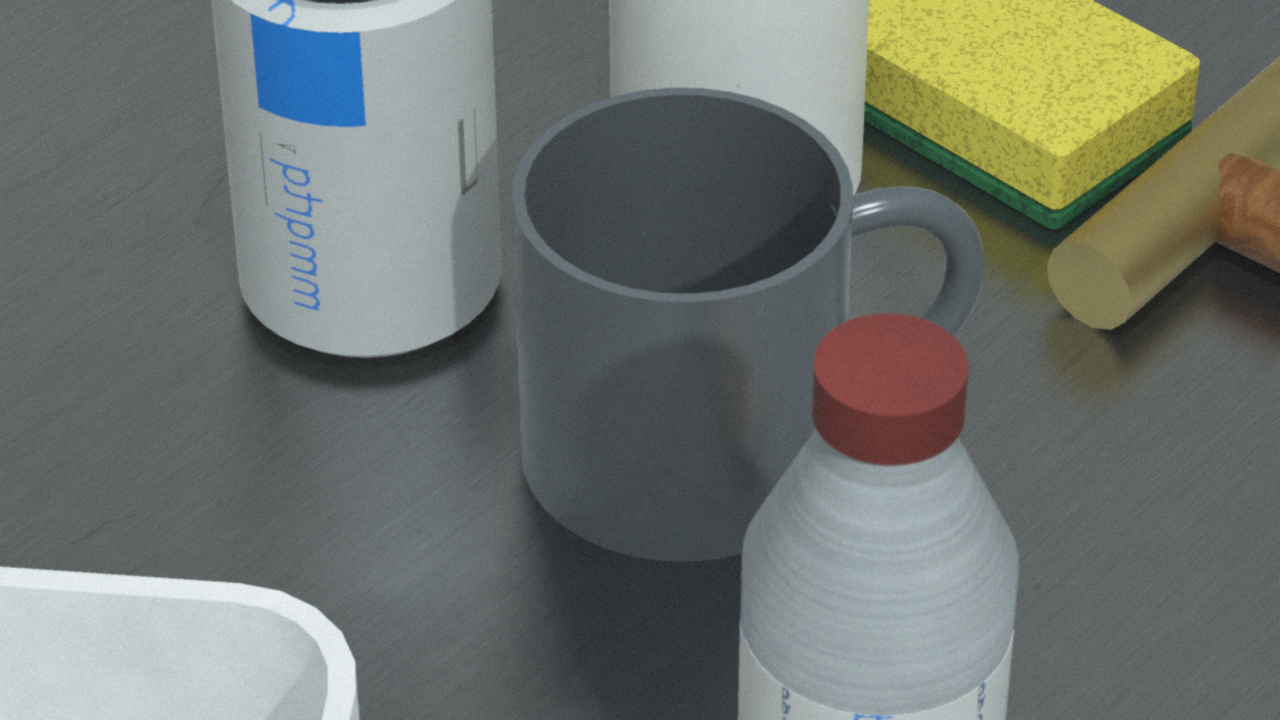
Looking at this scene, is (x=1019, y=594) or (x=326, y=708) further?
(x=1019, y=594)

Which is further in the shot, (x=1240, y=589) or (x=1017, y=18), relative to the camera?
(x=1017, y=18)

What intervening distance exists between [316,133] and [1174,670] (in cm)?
24.9

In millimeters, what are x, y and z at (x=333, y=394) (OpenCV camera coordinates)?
(-80, 9, 965)

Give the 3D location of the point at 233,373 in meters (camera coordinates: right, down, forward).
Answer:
(-0.107, 0.004, 0.971)

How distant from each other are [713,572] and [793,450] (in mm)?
37

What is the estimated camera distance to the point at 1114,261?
0.966 m

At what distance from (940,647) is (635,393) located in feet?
0.565

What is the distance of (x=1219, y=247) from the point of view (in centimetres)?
100.9

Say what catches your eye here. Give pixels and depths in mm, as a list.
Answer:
- bottle [880, 546]: 721 mm

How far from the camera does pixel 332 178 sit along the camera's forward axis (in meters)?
0.928

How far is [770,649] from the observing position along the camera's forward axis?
743 millimetres

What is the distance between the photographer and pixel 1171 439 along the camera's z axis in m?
0.951

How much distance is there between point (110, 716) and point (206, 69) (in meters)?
0.274

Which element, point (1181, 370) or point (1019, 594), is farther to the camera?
point (1181, 370)

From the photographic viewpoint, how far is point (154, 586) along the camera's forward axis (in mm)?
828

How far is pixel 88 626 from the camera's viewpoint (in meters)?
0.834

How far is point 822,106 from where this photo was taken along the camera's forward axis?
988mm
